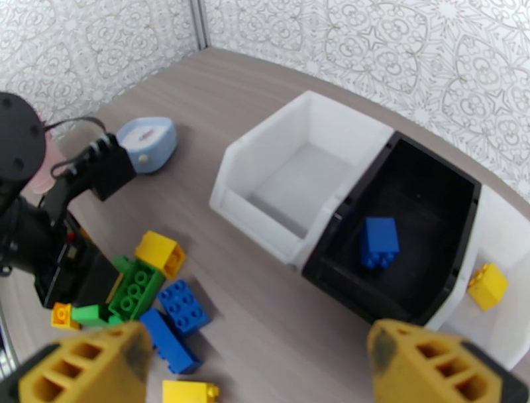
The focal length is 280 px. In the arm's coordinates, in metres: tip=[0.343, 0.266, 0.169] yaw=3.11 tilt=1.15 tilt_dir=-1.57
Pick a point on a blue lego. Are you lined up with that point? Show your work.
Blue lego: at (379, 244)
Going straight down, the gripper lands at: (280, 369)
Error right in the image ≈ 0.099 m
Error up in the image ≈ 0.104 m
Image right, in the arm's axes = (cos(yaw), sin(yaw)) = (cos(3.11), sin(3.11)) = (-1.000, 0.032)
Image up, in the arm's axes = (-sin(yaw), cos(yaw)) = (-0.032, -1.000)
Move = error right × image right + error up × image up = 0.099 × (-1.000, 0.032) + 0.104 × (-0.032, -1.000) = (-0.102, -0.101) m
Target = tip + move = (0.343, 0.266) + (-0.102, -0.101) = (0.241, 0.165) m
Length of the move = √((-0.102)² + (-0.101)²) = 0.144 m
Lined up (within 0.02 m)? 0.144 ≥ 0.02, so no
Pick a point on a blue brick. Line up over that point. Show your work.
Blue brick: at (183, 361)
Going straight down, the gripper lands at: (280, 369)
Error right in the image ≈ -0.080 m
Error up in the image ≈ 0.001 m
Image right, in the arm's axes = (cos(yaw), sin(yaw)) = (cos(3.11), sin(3.11)) = (-1.000, 0.032)
Image up, in the arm's axes = (-sin(yaw), cos(yaw)) = (-0.032, -1.000)
Move = error right × image right + error up × image up = -0.080 × (-1.000, 0.032) + 0.001 × (-0.032, -1.000) = (0.080, -0.004) m
Target = tip + move = (0.343, 0.266) + (0.080, -0.004) = (0.423, 0.262) m
Length of the move = √(0.080² + (-0.004)²) = 0.080 m
Lined up before moving (within 0.02 m)? 0.080 ≥ 0.02, so no
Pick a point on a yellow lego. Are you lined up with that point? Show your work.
Yellow lego: at (157, 250)
Going straight down, the gripper lands at: (280, 369)
Error right in the image ≈ -0.117 m
Error up in the image ≈ 0.107 m
Image right, in the arm's axes = (cos(yaw), sin(yaw)) = (cos(3.11), sin(3.11)) = (-1.000, 0.032)
Image up, in the arm's axes = (-sin(yaw), cos(yaw)) = (-0.032, -1.000)
Move = error right × image right + error up × image up = -0.117 × (-1.000, 0.032) + 0.107 × (-0.032, -1.000) = (0.114, -0.111) m
Target = tip + move = (0.343, 0.266) + (0.114, -0.111) = (0.457, 0.155) m
Length of the move = √(0.114² + (-0.111)²) = 0.159 m
Lined up (within 0.02 m)? 0.159 ≥ 0.02, so no
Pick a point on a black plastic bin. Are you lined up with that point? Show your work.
Black plastic bin: at (409, 185)
Going straight down, the gripper lands at: (280, 369)
Error right in the image ≈ 0.161 m
Error up in the image ≈ 0.182 m
Image right, in the arm's axes = (cos(yaw), sin(yaw)) = (cos(3.11), sin(3.11)) = (-1.000, 0.032)
Image up, in the arm's axes = (-sin(yaw), cos(yaw)) = (-0.032, -1.000)
Move = error right × image right + error up × image up = 0.161 × (-1.000, 0.032) + 0.182 × (-0.032, -1.000) = (-0.167, -0.177) m
Target = tip + move = (0.343, 0.266) + (-0.167, -0.177) = (0.176, 0.089) m
Length of the move = √((-0.167)² + (-0.177)²) = 0.243 m
Lined up (within 0.02 m)? 0.243 ≥ 0.02, so no
